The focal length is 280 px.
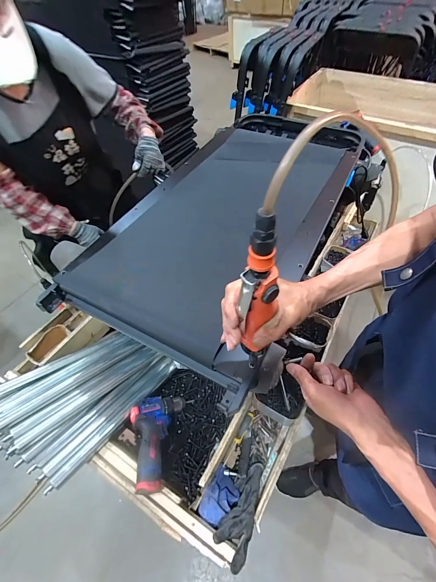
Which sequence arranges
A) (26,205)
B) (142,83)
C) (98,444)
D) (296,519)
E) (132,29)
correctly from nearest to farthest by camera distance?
(98,444) < (26,205) < (296,519) < (132,29) < (142,83)

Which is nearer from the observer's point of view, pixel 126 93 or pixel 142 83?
pixel 126 93

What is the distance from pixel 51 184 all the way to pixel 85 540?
1.312 metres

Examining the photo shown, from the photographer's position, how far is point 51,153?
0.793 m

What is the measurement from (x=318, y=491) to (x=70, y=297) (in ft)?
3.717

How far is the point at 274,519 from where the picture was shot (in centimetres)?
105.7

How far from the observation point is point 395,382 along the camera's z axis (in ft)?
1.045

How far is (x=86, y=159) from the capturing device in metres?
0.868

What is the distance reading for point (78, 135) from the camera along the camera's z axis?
2.693ft

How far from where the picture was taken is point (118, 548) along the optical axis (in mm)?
1101

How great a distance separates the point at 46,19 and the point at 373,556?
2.708 m

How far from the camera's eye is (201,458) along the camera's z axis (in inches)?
27.38

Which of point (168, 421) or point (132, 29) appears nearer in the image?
point (168, 421)

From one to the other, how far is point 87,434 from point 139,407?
5.29 inches

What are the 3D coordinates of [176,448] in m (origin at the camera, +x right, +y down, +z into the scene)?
(-0.104, 0.397, 0.715)

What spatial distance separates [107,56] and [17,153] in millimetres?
1008

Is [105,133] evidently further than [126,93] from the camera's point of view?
Yes

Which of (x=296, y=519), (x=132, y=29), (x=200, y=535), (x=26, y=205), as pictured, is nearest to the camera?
(x=200, y=535)

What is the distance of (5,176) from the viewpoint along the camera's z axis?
2.569 feet

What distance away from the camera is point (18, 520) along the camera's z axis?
112.8 cm

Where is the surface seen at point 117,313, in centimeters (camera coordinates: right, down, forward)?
(-20.2, 4.6, 57.0)

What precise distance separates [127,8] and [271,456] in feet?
6.013

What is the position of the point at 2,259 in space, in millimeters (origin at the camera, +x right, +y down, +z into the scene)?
(-1479, -218, 1957)
